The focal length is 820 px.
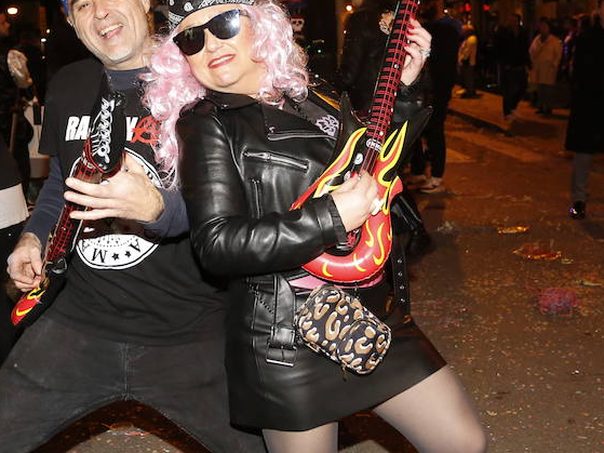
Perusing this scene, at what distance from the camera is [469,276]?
6234mm

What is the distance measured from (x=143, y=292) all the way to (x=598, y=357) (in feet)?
10.2

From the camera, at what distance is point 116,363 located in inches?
99.3

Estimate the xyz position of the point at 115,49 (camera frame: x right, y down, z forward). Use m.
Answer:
(-0.63, -0.59, 2.68)

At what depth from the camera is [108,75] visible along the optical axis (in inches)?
106

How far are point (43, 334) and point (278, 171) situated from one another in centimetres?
98

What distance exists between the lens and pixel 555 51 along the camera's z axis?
17046mm

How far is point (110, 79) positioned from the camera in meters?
2.68

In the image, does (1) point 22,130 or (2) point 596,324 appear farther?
(1) point 22,130

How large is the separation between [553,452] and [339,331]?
208 centimetres

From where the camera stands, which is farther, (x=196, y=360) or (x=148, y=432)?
(x=148, y=432)

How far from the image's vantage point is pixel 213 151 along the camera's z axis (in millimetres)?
2074

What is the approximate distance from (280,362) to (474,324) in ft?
10.9

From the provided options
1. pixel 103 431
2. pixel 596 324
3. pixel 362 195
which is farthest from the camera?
pixel 596 324

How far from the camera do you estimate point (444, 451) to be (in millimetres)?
2309

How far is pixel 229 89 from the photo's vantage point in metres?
2.21

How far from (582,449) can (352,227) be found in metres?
2.27

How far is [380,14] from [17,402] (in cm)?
449

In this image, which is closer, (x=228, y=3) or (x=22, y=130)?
(x=228, y=3)

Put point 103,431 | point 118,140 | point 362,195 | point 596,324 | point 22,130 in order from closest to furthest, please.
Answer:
point 362,195 → point 118,140 → point 103,431 → point 596,324 → point 22,130

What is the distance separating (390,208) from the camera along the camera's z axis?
2.36m

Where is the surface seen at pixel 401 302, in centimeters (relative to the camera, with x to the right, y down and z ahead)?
(28, 21, 236)

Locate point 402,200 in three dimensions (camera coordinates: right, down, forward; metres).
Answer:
(0.29, -0.08, 2.46)
